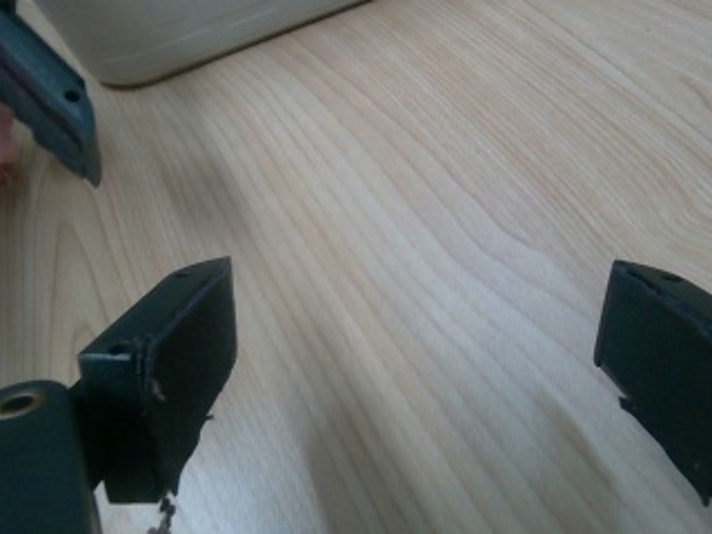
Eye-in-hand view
<question>What's the depth of the bin seen at <188, 34> in this frame, in m?</question>
<answer>0.211 meters</answer>
<question>How far off is pixel <147, 205> from whoever took this picture, in m?</question>
<answer>0.175 meters</answer>
<question>How far is pixel <612, 116> from me, looking through this camera, in m?</question>
<answer>0.168 meters</answer>
<question>By how much does the camera's distance to pixel <294, 143> exceed its distance to pixel <510, 357>, in m?</question>
<answer>0.061 meters</answer>
<question>distance the bin seen at <188, 34> and pixel <612, 116>
[m]</question>
<answer>0.176 meters</answer>
<question>what depth is pixel <159, 468> at
[m]</question>
<answer>0.066 meters</answer>
<question>Given pixel <94, 219> and pixel <110, 319>, return the one closer to the camera.</question>
<answer>pixel <110, 319></answer>
